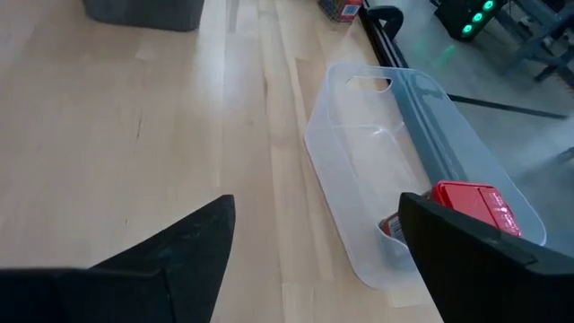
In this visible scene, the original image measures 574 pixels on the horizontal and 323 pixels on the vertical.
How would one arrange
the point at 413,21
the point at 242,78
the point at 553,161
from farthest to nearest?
the point at 413,21
the point at 553,161
the point at 242,78

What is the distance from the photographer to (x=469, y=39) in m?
2.843

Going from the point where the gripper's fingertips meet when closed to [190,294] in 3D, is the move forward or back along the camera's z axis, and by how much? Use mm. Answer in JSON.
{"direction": "back", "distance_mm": 36}

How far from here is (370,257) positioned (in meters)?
0.258

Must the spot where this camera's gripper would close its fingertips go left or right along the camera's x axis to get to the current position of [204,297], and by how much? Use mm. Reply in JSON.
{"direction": "left", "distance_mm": 34}

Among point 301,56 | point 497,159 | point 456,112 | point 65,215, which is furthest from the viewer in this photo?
point 497,159

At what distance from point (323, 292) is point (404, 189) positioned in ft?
0.501

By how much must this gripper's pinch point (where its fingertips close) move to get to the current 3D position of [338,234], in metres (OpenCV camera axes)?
(0.035, 0.047, 0.156)

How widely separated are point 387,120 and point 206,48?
243 mm

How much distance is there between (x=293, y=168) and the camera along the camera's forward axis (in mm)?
292

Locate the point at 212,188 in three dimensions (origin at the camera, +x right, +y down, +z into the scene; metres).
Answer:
(-0.065, 0.023, 0.252)

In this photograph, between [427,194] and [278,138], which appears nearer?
[427,194]

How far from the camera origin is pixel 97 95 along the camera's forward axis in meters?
0.269

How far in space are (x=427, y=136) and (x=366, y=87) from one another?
108 mm

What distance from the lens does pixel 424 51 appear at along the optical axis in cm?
246.4

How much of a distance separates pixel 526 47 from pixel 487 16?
1.455ft

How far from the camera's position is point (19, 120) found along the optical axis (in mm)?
233

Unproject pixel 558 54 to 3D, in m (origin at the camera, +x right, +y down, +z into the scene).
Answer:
(2.580, -1.028, 2.784)

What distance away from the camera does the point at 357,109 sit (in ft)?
1.227

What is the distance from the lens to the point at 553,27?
241.1 cm

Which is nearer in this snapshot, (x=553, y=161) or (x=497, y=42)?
(x=553, y=161)

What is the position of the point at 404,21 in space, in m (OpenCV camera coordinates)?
(1.080, -1.300, 2.692)

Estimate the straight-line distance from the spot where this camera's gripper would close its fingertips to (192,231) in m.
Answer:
0.048

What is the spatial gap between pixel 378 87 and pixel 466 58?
110.83 inches

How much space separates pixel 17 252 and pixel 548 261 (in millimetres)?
261

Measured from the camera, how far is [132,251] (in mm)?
67

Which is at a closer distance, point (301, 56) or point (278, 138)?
point (278, 138)
